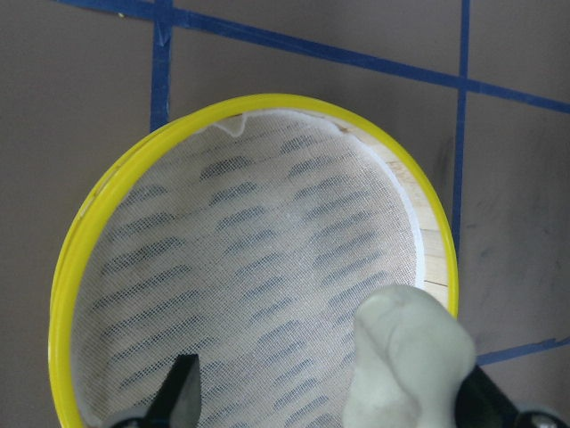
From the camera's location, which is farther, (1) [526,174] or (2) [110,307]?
(1) [526,174]

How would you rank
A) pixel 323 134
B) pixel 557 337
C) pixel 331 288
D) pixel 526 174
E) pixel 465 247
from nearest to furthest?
pixel 323 134 < pixel 331 288 < pixel 465 247 < pixel 526 174 < pixel 557 337

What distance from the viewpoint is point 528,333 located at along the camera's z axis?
39.9cm

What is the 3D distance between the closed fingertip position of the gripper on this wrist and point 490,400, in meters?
0.065

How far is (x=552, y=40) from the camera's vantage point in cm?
39.9

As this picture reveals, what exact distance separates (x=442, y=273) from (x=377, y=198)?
6.2 cm

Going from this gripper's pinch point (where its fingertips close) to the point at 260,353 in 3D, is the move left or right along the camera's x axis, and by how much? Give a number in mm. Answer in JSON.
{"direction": "left", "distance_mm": 29}

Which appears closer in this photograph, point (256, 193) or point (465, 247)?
point (256, 193)

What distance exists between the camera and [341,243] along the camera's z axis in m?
0.267

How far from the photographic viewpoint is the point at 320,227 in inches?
10.24

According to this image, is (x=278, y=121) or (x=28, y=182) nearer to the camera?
(x=28, y=182)

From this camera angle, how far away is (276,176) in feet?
0.801

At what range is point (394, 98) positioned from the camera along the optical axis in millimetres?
308

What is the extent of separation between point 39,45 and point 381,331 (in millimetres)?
209

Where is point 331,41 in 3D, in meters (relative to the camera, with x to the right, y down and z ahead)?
(0.029, -0.117, 0.280)

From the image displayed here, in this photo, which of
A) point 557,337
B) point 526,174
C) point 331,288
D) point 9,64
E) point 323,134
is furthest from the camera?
point 557,337

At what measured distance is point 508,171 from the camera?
374 mm

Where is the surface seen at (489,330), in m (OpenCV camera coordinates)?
(0.181, 0.106, 0.371)

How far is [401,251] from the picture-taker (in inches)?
10.83

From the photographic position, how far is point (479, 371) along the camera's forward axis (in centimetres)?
12.9

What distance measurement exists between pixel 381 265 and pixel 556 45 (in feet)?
1.013

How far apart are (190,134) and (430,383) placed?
0.135 meters

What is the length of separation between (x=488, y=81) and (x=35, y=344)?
0.381 metres

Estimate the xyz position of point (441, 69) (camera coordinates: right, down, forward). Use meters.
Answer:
(0.122, -0.115, 0.330)

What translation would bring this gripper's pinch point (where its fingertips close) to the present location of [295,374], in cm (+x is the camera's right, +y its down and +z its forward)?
(-0.8, 4.3, 9.9)

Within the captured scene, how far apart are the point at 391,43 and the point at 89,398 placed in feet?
0.970

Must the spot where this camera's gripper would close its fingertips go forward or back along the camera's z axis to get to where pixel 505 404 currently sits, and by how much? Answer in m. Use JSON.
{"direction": "back", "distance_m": 0.049}
